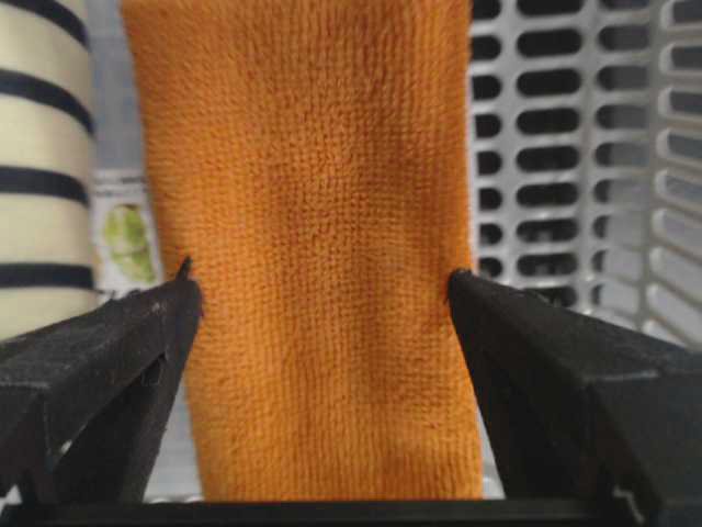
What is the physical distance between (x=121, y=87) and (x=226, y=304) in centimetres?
6.2

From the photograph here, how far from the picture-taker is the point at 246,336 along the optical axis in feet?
0.535

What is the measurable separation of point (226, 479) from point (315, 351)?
0.038 meters

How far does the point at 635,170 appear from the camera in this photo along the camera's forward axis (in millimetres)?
258

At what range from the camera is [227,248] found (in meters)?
0.171

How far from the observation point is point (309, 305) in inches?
6.69

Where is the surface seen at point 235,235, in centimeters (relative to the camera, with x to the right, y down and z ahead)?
(-2.5, -0.6, 17.1)

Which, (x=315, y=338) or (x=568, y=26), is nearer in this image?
(x=315, y=338)

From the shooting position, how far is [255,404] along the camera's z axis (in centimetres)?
16.4

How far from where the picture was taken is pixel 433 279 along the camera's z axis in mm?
170

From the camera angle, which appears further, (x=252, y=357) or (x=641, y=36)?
(x=641, y=36)

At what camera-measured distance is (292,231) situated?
0.171 m

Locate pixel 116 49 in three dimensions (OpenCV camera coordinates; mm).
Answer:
(-56, -53, 175)

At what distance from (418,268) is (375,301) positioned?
17 mm

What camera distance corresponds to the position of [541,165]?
258mm

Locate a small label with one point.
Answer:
(123, 235)

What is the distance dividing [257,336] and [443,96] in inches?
2.74

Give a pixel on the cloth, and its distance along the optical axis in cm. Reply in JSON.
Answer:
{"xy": [318, 242], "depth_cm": 17.1}
